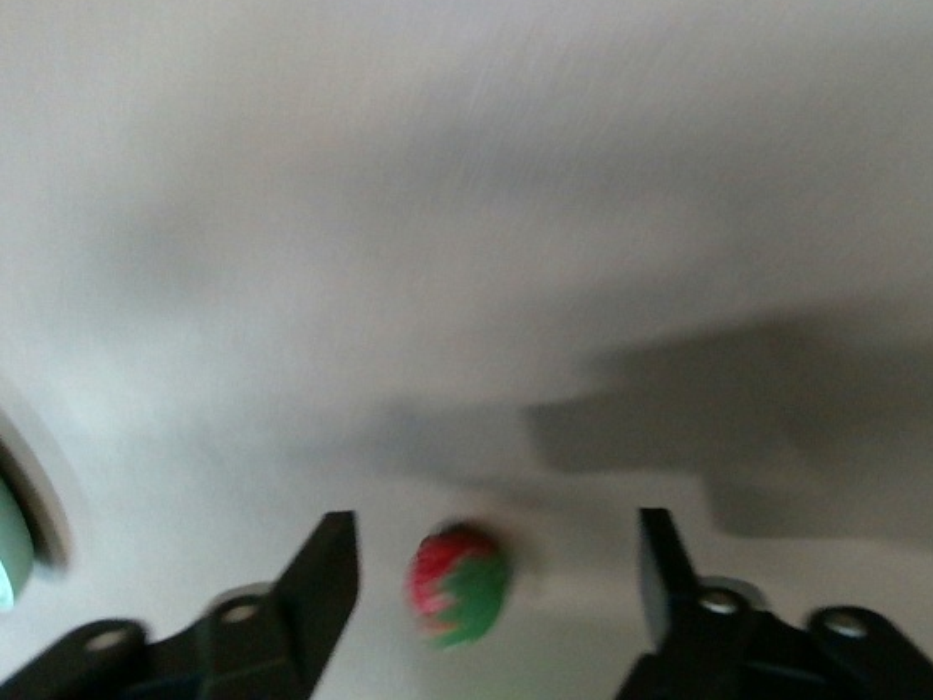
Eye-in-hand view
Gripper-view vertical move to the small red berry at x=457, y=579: down
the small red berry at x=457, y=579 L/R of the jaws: left
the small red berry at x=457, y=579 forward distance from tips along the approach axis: 25 millimetres
